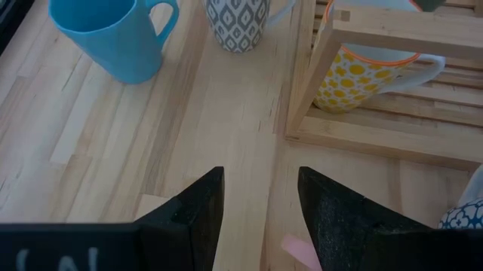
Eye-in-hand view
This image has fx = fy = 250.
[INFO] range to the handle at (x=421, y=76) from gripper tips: 0.19 m
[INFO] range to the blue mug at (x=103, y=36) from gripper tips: 0.22 m
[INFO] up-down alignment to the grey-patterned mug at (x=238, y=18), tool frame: up 0.09 m
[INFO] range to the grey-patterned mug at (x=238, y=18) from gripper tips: 0.22 m
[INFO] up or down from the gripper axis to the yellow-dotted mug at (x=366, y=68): up
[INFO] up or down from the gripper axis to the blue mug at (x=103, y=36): up
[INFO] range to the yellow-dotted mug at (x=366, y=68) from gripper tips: 0.14 m
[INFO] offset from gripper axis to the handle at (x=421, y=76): right 0.15 m, up 0.03 m
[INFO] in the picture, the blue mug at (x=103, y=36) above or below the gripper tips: above
